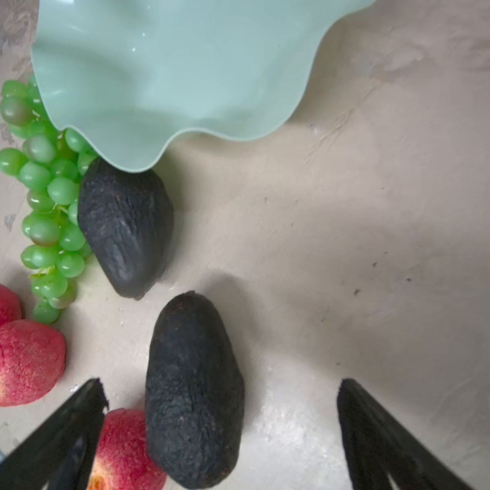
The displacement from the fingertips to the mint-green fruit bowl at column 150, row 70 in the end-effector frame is 0.06 metres left, 0.10 metres up and 0.21 metres forward.
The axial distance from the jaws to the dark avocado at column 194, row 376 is 0.03 metres.
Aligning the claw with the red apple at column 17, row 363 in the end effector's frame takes 0.14 metres left and 0.07 metres down.
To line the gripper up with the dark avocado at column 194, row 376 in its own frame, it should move 0.01 metres left and 0.03 metres down.
